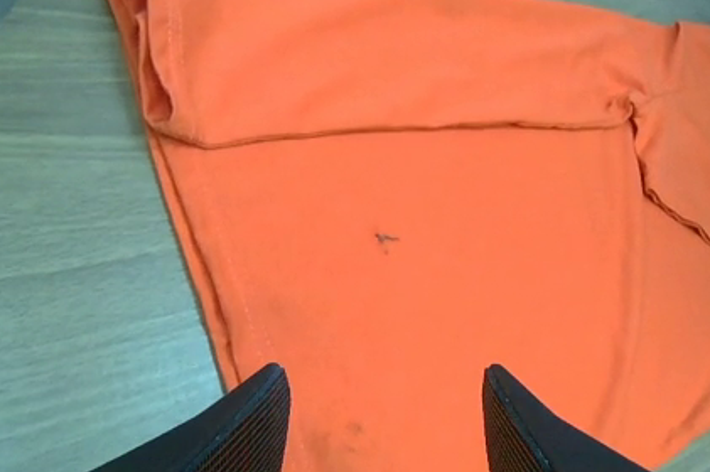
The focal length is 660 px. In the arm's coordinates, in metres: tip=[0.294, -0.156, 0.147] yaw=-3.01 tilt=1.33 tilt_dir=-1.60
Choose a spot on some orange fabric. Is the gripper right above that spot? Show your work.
Orange fabric: at (429, 182)
Where the gripper would land: (199, 454)
Error right in the picture ≈ 0.108 m
Error up in the picture ≈ 0.159 m
Picture right, in the arm's axes = (cos(yaw), sin(yaw)) = (cos(-3.01), sin(-3.01)) = (-0.991, -0.131)
Picture up, in the arm's axes = (-sin(yaw), cos(yaw)) = (0.131, -0.991)
Move = error right × picture right + error up × picture up = 0.108 × (-0.991, -0.131) + 0.159 × (0.131, -0.991) = (-0.086, -0.172) m
Target = tip + move = (0.294, -0.156) + (-0.086, -0.172) = (0.208, -0.328) m
Distance to move = √((-0.086)² + (-0.172)²) = 0.192 m
Lined up (within 0.02 m)? 0.192 ≥ 0.02, so no
